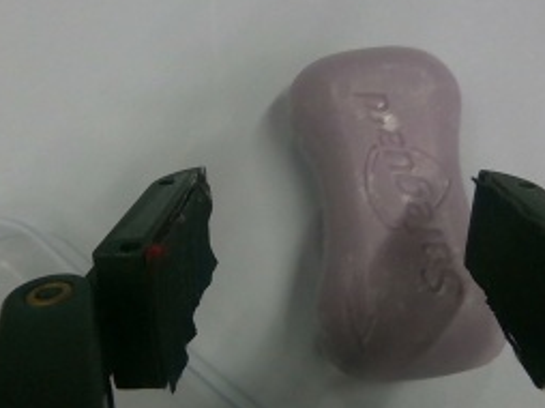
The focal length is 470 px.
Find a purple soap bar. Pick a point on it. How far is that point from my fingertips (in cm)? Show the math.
Where the fingertips would meet: at (338, 220), depth: about 11.4 cm
Purple soap bar: at (410, 327), depth: about 11.1 cm
Forward = object depth - fingertip depth = 11.1 - 11.4 = -0.3 cm
Right of the fingertips: about 1.7 cm
Down from the fingertips: about 2.5 cm
Straight-line distance = sqrt(forward^2 + right^2 + down^2) = sqrt((-0.3)^2 + 1.7^2 + 2.5^2) = 3.0 cm
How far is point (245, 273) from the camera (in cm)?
14.3
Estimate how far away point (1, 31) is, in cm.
16.8
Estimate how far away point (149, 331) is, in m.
0.071
